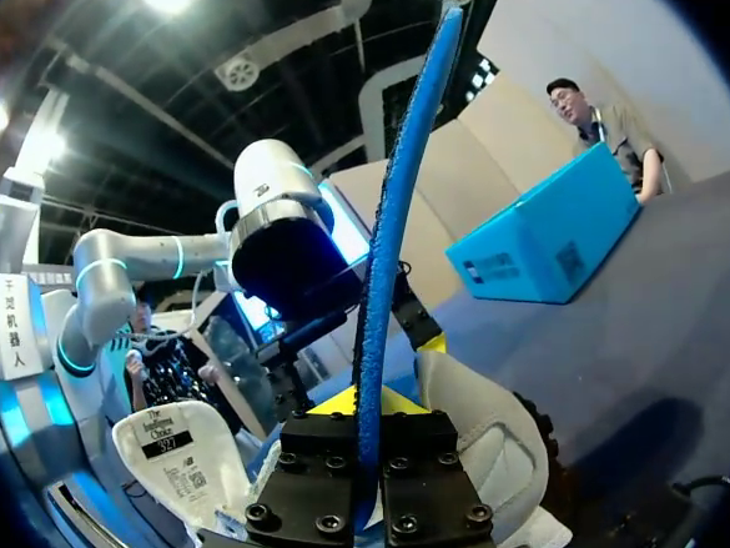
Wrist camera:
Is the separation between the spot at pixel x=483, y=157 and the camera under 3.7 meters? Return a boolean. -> true
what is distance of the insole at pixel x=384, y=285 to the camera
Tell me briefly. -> Maybe 0.07 meters.
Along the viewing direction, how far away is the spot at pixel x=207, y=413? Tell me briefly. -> Somewhere near 0.12 meters.
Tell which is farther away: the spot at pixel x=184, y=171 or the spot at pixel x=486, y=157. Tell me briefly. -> The more distant is the spot at pixel x=184, y=171.
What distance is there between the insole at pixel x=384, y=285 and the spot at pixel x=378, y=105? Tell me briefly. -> approx 5.43 meters
